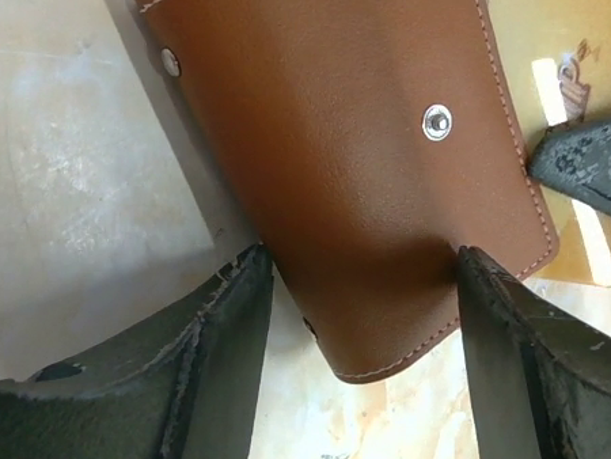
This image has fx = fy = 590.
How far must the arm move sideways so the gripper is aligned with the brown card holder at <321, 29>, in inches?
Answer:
Left by 0.3 in
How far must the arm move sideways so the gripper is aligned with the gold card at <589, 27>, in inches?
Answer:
Right by 2.3 in
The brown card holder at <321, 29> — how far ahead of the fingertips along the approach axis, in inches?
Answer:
Around 0.9 in
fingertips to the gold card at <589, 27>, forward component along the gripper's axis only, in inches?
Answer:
Around 1.9 in
